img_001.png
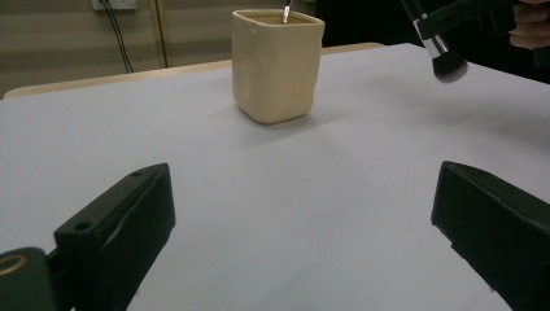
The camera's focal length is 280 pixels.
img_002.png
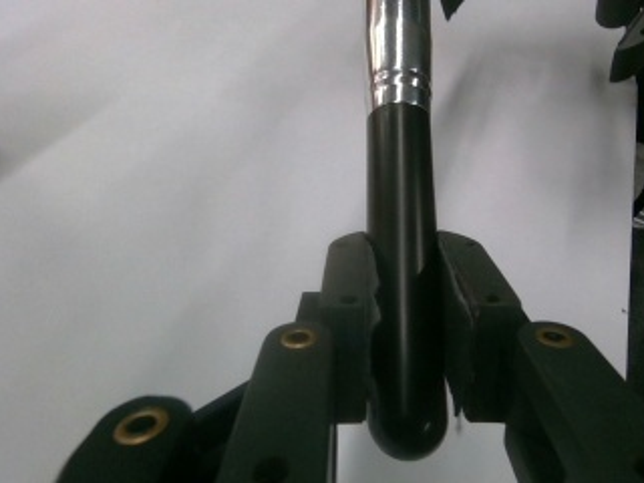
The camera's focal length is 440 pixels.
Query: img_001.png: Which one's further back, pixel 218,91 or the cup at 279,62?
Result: pixel 218,91
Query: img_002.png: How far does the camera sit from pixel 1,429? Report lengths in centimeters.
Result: about 14.2 cm
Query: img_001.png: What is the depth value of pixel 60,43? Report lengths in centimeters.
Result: about 113.7 cm
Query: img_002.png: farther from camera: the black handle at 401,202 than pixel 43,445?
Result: no
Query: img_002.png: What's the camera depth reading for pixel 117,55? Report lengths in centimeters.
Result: about 27.1 cm
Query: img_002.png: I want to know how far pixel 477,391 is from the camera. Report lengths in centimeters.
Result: about 7.4 cm
